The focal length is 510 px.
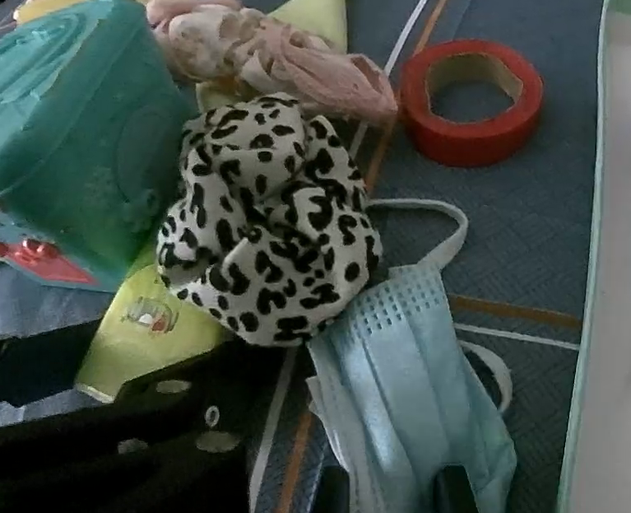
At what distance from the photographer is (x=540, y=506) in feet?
0.351

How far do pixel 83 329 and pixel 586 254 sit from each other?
159 mm

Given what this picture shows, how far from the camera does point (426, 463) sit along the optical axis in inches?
4.29

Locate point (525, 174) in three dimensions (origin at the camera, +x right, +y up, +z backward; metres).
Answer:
(0.070, 0.030, -0.161)

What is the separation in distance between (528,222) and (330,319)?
7.3 centimetres

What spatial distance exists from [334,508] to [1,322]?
0.173m

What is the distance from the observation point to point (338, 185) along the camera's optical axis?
0.134m

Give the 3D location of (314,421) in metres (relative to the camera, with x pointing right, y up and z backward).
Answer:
(-0.001, -0.045, -0.135)

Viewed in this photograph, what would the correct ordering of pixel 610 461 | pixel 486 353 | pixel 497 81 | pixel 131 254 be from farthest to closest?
pixel 497 81
pixel 131 254
pixel 486 353
pixel 610 461

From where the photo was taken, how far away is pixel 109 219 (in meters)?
0.147

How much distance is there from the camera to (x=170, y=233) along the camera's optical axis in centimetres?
12.7

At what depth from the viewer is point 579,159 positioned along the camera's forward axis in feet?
0.524

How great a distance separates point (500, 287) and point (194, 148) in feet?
0.310

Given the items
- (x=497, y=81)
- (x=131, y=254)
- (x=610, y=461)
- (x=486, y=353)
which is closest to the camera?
(x=610, y=461)

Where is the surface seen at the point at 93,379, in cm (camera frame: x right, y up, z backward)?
(-6.7, -3.3, -13.8)

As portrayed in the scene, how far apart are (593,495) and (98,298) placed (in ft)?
0.581

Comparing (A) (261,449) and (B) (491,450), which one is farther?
(A) (261,449)

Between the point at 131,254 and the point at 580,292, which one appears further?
the point at 131,254

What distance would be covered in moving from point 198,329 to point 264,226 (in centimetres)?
3.3

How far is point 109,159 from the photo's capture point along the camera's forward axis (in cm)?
13.9

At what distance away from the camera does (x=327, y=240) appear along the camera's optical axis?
125 millimetres

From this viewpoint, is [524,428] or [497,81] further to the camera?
[497,81]

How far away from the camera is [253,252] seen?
121 mm
